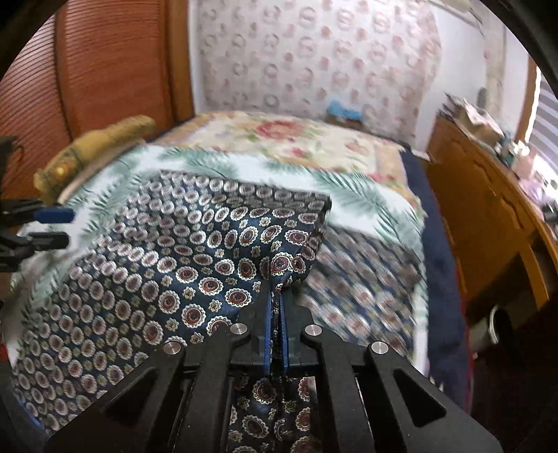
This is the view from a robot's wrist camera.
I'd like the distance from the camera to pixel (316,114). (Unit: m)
Estimated at 1.807 m.
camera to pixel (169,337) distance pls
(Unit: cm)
Its depth is about 11.0 cm.
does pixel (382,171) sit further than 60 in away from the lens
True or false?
false
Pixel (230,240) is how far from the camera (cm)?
It's about 15.5 cm away.
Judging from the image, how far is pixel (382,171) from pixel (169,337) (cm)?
Approximately 99.6 cm.
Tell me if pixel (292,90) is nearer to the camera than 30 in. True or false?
false
